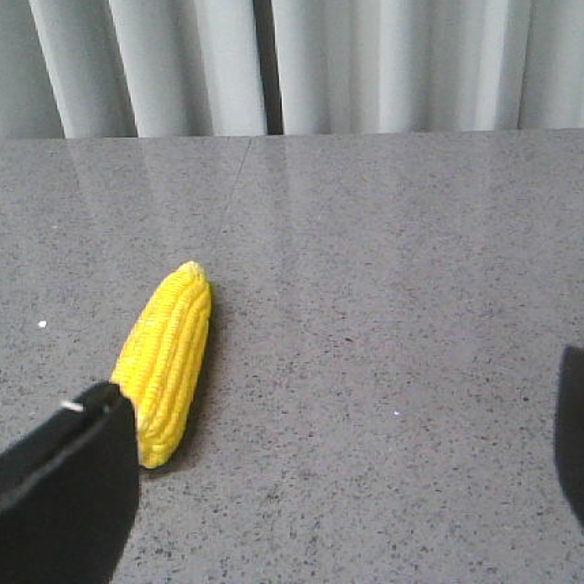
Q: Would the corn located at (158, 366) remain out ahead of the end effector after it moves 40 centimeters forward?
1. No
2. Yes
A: 1
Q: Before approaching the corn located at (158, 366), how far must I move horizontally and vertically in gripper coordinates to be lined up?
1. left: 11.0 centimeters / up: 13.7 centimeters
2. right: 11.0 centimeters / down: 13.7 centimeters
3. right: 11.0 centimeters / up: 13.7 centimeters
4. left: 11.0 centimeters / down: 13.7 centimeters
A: 4
